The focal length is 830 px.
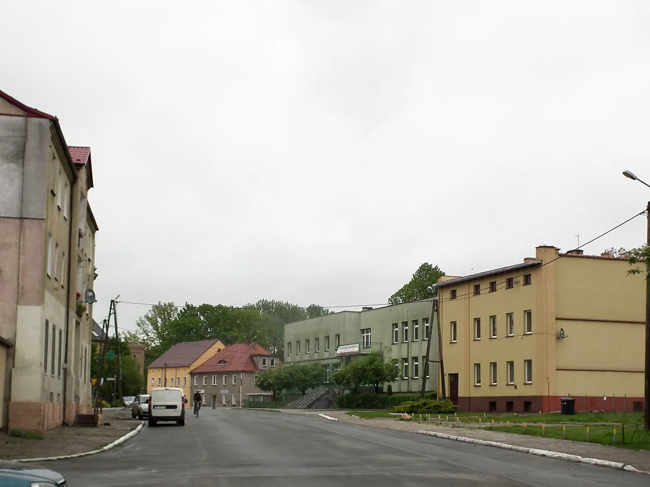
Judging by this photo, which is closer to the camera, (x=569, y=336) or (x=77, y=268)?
(x=77, y=268)

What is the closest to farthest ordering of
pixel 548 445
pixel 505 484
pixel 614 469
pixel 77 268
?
pixel 505 484, pixel 614 469, pixel 548 445, pixel 77 268

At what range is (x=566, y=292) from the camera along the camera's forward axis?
52.7m

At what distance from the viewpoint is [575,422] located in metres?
39.3

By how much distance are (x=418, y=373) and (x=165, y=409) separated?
3068cm

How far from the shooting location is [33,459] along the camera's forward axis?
66.3ft

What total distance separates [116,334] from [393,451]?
43307 mm

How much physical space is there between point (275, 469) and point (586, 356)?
39327mm

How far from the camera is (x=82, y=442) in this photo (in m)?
26.7

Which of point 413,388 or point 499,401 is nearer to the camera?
point 499,401

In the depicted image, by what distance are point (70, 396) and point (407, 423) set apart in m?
16.9

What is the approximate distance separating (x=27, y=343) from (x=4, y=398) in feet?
6.58

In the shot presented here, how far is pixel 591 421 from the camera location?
129 ft

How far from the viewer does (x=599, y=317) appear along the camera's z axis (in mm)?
53198

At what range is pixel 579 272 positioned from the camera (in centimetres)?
5316

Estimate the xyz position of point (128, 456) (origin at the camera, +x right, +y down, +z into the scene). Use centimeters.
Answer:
(-533, 579, 2253)

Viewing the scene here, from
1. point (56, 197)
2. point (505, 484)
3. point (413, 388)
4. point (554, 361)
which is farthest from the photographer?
point (413, 388)

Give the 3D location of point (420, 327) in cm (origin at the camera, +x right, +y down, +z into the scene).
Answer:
(797, 697, 6921)

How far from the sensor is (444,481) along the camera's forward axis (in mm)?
16021

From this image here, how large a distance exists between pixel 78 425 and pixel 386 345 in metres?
41.0

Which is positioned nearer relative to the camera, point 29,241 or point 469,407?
point 29,241

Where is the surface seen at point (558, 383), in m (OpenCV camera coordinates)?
(14.49, 8.71, 51.69)

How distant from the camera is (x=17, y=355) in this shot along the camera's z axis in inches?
1101
